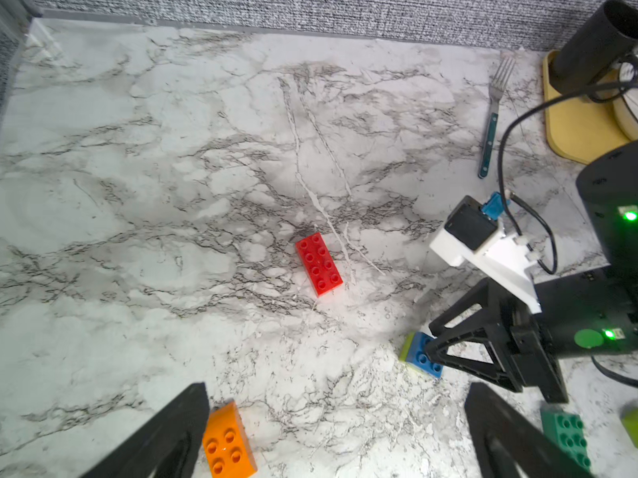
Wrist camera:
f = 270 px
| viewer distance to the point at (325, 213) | 0.34 m. |
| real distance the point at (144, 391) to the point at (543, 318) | 0.35 m. |
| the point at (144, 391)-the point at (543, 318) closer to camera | The point at (543, 318). |
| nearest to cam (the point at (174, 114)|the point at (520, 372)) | The point at (520, 372). |
